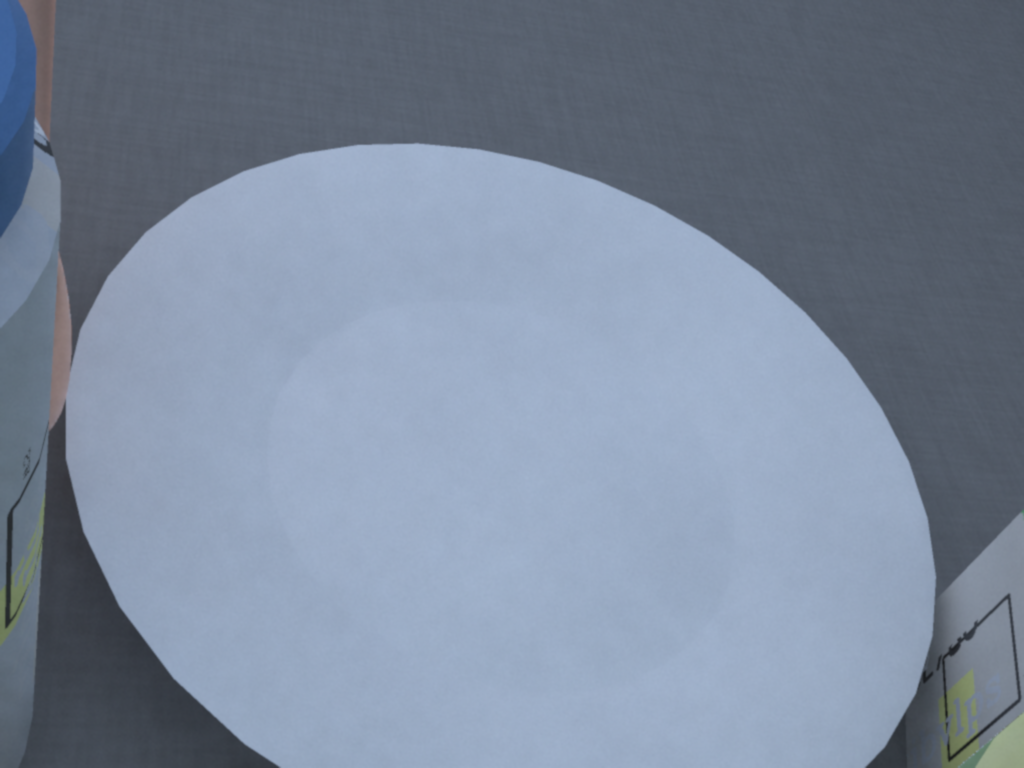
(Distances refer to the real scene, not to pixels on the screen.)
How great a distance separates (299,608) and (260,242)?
0.324 feet

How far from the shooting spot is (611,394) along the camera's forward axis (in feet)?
1.080

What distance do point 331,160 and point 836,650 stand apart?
0.173 meters

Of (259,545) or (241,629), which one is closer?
(241,629)

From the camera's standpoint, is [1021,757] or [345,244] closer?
[1021,757]

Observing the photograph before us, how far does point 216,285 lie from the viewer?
300mm

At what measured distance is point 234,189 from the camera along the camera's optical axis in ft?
1.032

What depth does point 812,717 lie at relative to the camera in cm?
26.6

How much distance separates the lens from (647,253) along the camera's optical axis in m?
0.353

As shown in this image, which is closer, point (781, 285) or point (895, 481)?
point (895, 481)

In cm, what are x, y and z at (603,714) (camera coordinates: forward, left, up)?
(26.2, -1.9, -6.7)

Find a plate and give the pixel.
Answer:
(492,478)

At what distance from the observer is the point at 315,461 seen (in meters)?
0.287

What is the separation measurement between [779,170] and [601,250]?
0.352ft

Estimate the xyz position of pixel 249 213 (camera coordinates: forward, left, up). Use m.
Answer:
(0.314, 0.064, 0.042)

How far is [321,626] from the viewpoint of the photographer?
0.256m

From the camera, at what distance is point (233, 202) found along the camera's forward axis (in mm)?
313

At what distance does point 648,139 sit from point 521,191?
0.083m
